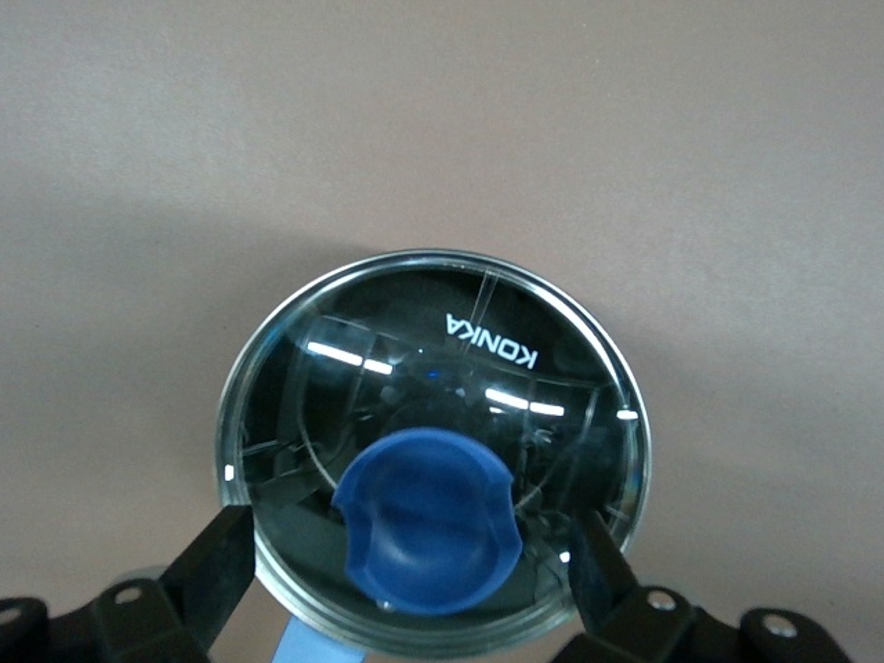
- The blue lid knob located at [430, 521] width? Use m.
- 0.051 metres
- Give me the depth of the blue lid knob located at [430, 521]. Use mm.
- 165 millimetres
